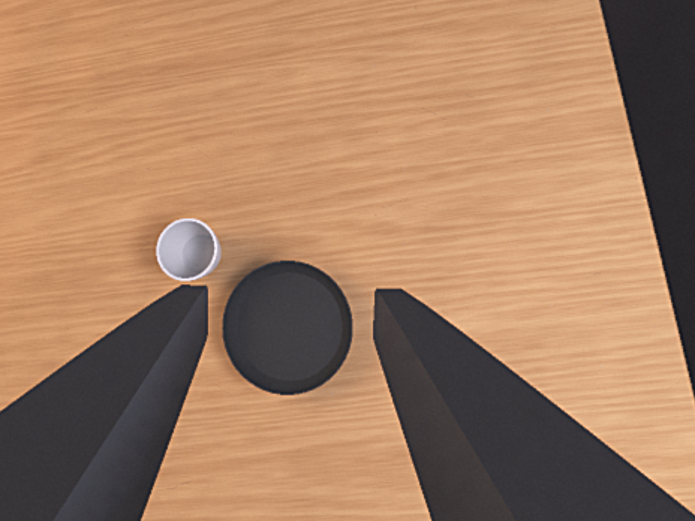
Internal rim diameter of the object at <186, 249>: 4.6 centimetres
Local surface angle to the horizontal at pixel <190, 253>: 2°
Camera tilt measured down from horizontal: 84°
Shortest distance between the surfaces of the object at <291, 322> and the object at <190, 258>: 2.3 centimetres
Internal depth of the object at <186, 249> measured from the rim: 3.5 centimetres
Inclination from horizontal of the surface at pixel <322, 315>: 0°
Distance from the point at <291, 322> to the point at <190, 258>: 10.3 centimetres
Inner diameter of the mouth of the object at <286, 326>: 10.4 centimetres
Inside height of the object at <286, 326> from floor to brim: 1.4 centimetres
